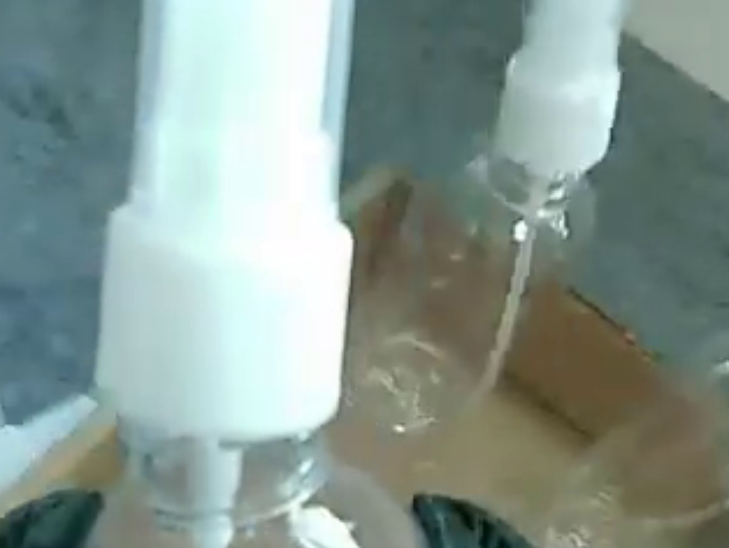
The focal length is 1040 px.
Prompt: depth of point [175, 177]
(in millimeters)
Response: 85 mm

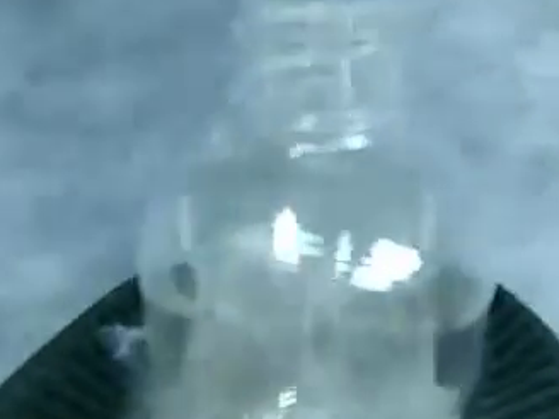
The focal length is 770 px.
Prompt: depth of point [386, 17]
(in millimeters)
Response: 98 mm

